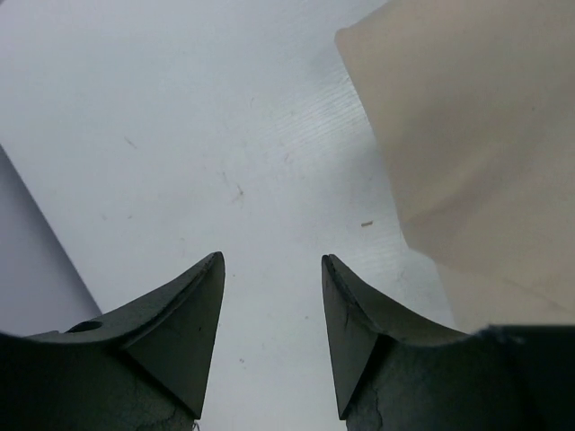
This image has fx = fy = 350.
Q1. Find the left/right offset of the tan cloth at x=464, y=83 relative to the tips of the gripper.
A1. 11.1 centimeters right.

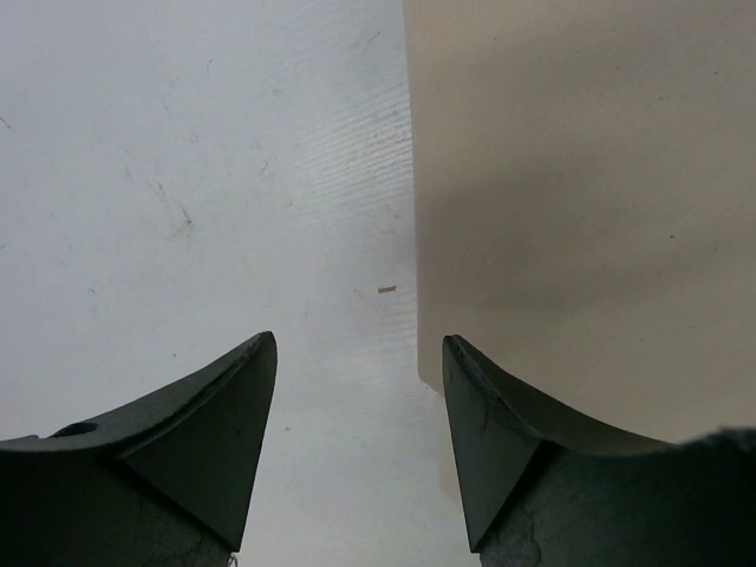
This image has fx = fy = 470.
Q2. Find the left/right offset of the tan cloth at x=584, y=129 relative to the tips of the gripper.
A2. 9.5 centimeters right.

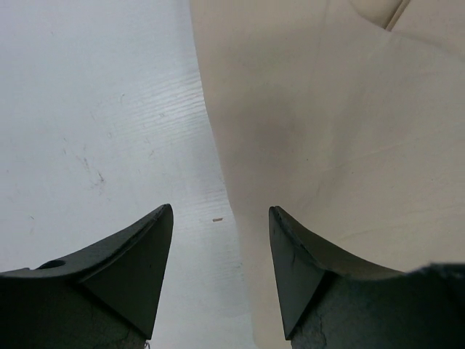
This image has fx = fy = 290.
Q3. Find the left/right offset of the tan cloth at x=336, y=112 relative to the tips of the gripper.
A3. 9.4 centimeters right.

